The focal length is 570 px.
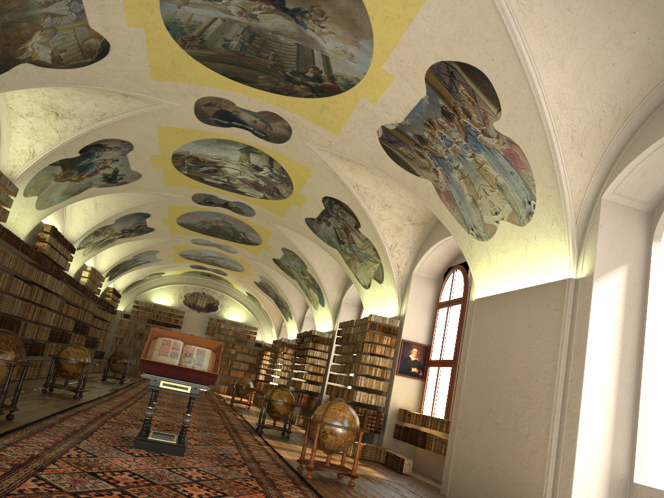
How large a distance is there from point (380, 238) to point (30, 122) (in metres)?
9.39

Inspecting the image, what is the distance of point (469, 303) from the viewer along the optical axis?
12.5 meters

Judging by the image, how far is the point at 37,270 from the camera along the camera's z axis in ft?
61.8

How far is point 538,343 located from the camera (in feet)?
31.1

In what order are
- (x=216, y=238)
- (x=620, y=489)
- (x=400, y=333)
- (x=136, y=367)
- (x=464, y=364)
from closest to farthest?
(x=620, y=489), (x=464, y=364), (x=400, y=333), (x=216, y=238), (x=136, y=367)

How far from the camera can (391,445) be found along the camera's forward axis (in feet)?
50.8

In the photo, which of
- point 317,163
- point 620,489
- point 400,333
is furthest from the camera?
point 400,333

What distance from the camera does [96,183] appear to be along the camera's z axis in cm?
1795

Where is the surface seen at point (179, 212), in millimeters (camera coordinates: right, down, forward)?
(-6192, -1960, 23413)

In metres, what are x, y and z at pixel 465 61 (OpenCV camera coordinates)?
(2.08, -3.08, 8.92)

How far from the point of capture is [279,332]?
3925 cm

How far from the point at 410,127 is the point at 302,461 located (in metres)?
6.61

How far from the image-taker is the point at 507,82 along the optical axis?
8670mm

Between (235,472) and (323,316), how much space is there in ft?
54.8

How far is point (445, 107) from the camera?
10115mm

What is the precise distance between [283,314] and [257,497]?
27023mm

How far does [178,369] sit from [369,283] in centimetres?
1003

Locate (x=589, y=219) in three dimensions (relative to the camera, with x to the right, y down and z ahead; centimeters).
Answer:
(408, -65, 909)

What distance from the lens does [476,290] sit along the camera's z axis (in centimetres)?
1208

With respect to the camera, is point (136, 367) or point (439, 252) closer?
point (439, 252)

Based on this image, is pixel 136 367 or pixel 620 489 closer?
pixel 620 489

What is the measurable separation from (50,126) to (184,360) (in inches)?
319

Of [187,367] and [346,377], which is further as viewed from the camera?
[346,377]
